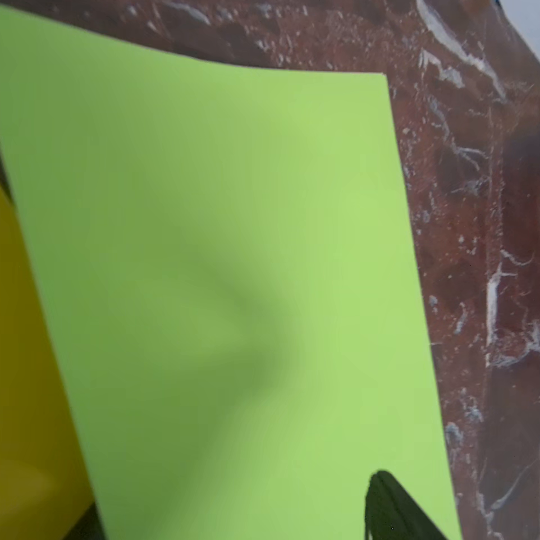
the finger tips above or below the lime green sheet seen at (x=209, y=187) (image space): below
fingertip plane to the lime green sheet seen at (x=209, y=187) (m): 0.046
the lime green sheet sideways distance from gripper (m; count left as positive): 0.012
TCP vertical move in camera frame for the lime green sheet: up
